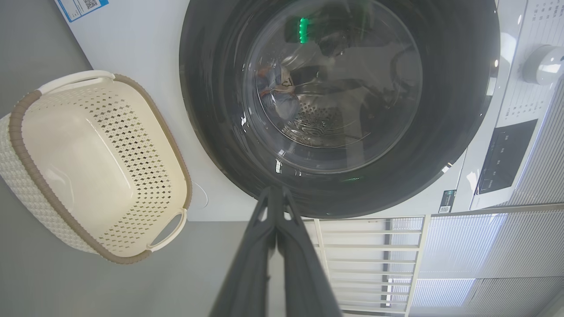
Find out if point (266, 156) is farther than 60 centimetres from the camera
no
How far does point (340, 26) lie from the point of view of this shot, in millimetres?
341 millimetres
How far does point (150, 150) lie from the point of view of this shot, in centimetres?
46.7 centimetres
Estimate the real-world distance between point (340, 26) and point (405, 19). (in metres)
0.093 metres
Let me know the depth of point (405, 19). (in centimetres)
29.7 centimetres
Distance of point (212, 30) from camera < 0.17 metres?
no
